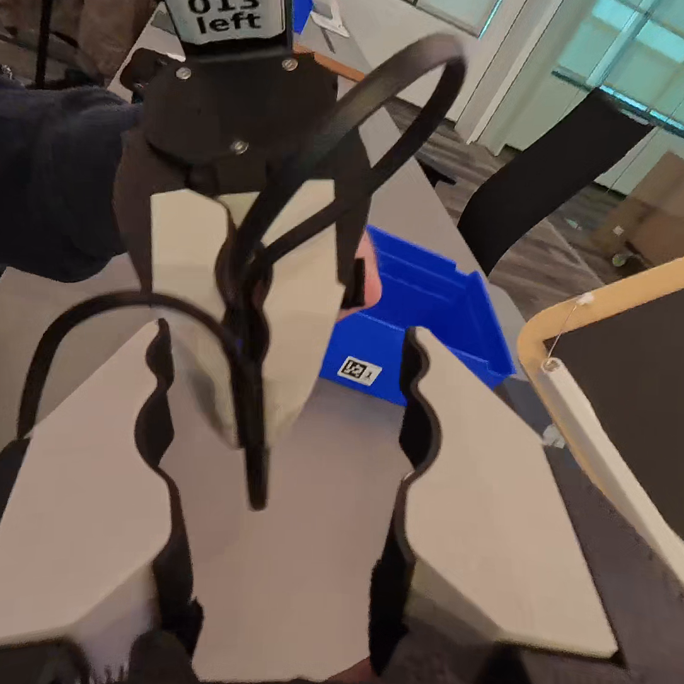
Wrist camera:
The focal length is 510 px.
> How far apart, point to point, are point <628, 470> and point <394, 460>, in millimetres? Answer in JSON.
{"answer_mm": 226}
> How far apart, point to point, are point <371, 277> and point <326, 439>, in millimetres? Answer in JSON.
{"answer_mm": 302}
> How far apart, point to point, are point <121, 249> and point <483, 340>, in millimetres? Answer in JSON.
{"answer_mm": 438}
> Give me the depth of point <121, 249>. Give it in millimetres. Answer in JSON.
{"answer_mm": 319}
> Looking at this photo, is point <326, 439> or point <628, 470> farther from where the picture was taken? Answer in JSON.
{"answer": "point <326, 439>"}
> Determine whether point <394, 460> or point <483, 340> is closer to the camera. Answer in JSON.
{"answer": "point <394, 460>"}
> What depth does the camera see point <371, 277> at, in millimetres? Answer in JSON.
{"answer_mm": 227}
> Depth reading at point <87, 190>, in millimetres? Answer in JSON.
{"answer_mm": 292}
